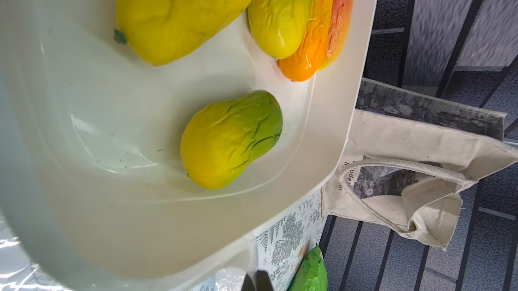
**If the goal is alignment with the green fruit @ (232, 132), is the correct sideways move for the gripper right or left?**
left

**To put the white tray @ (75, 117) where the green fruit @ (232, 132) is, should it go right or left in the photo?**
right

